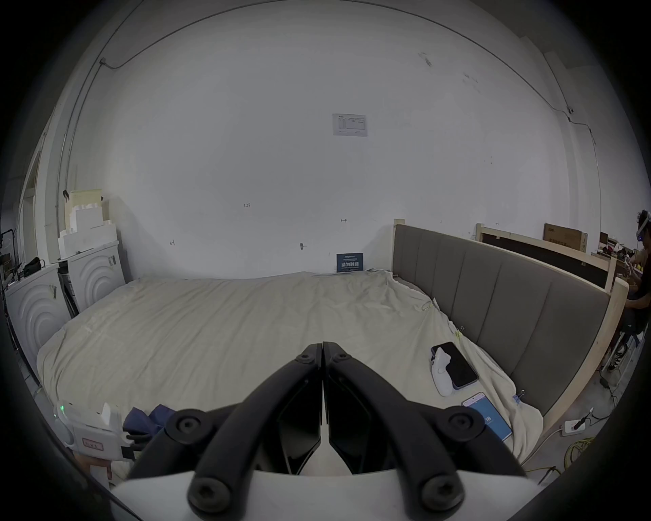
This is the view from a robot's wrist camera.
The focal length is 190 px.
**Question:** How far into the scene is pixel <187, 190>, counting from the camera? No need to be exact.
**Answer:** 1048 mm.

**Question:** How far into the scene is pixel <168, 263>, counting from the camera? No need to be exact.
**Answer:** 1158 mm.

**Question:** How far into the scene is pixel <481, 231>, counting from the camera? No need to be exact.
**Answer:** 1231 mm.

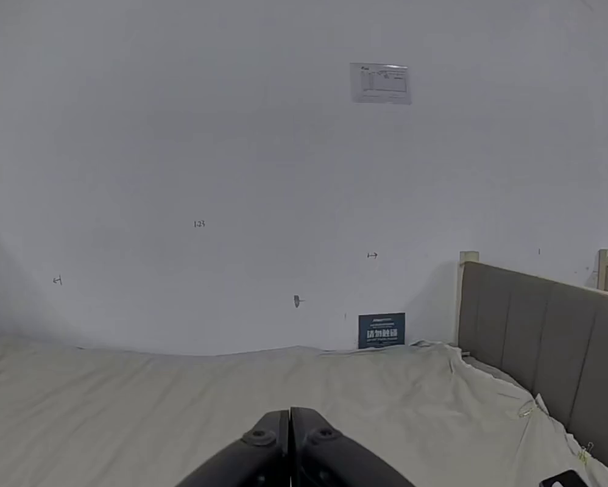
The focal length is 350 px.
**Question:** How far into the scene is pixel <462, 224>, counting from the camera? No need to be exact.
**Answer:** 1215 mm.

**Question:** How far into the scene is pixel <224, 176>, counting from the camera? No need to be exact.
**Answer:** 1183 mm.

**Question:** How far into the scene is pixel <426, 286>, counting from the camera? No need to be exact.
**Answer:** 1222 mm.

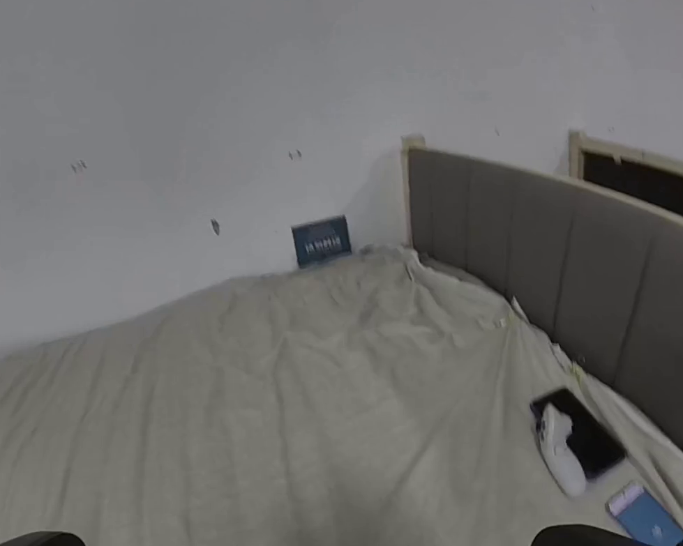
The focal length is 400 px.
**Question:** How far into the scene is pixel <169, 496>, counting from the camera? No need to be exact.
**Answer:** 472 mm.

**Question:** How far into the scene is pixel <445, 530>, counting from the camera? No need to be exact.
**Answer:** 400 mm.

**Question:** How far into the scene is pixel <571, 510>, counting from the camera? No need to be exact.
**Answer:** 389 mm.

